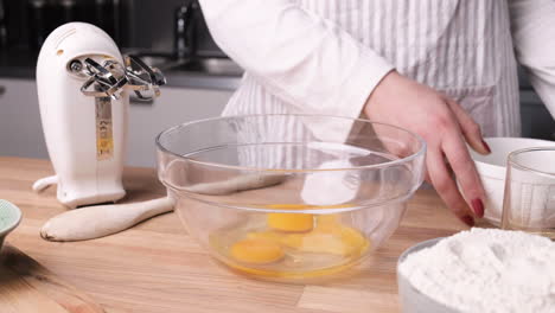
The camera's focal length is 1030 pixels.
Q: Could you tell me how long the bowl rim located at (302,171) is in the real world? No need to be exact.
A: Around 240 millimeters long.
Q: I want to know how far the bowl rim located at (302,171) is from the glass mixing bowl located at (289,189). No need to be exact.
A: About 69 millimeters, straight-line.
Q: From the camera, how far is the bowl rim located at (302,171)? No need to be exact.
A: About 848 millimeters.
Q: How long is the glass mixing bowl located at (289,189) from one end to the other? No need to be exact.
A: Looks like 225 millimeters.
